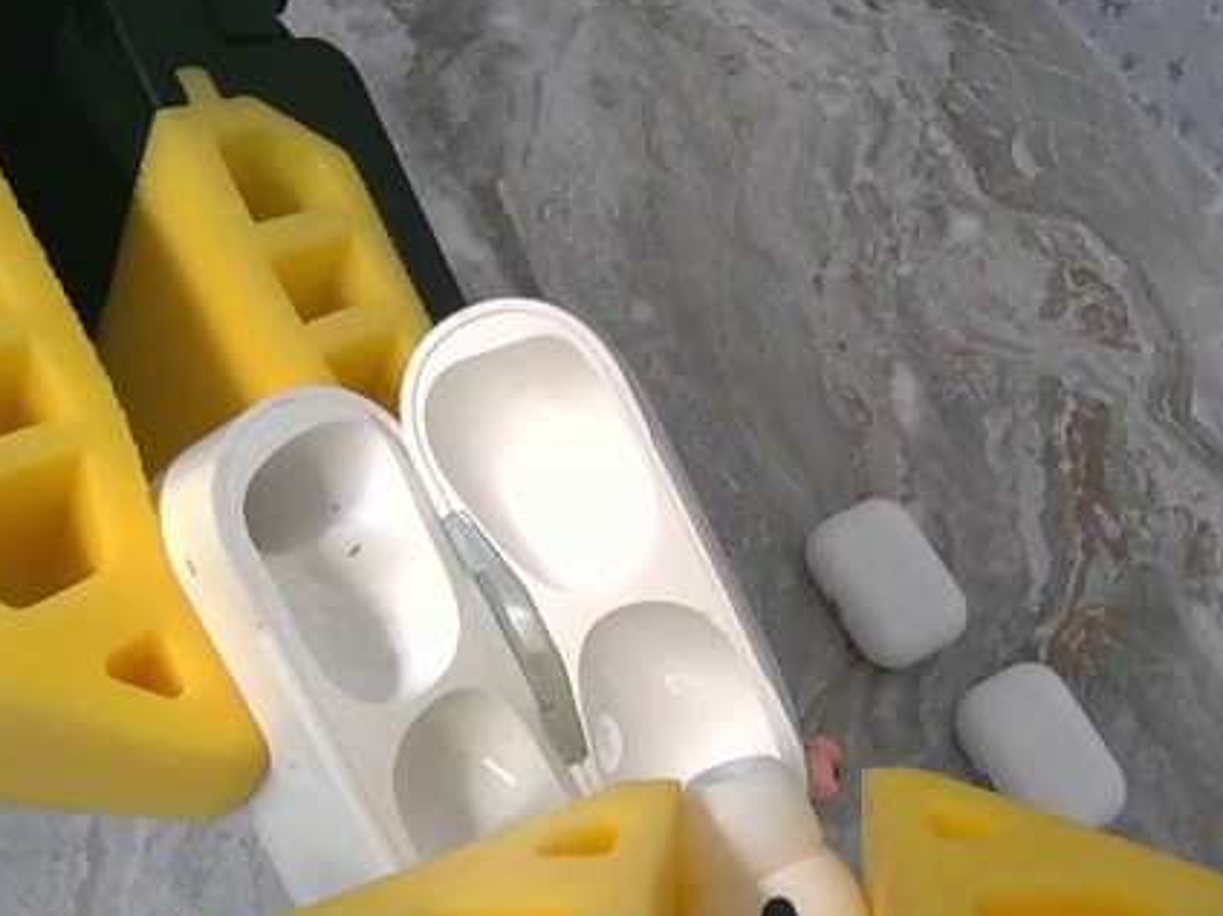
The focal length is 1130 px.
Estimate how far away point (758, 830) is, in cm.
8.9
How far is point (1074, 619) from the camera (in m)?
0.432
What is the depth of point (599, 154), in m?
0.501
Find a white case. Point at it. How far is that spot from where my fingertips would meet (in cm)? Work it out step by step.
Where the fingertips would meet: pixel (775, 826), depth ≈ 9.4 cm
White case: pixel (472, 608), depth ≈ 10.1 cm
Ahead = object depth - fingertip depth = 10.1 - 9.4 = 0.7 cm
Right of the fingertips ≈ -2.7 cm
Down from the fingertips ≈ -1.7 cm
Total distance = sqrt(ahead^2 + right^2 + down^2) = sqrt(0.7^2 + (-2.7)^2 + (-1.7)^2) = 3.3 cm
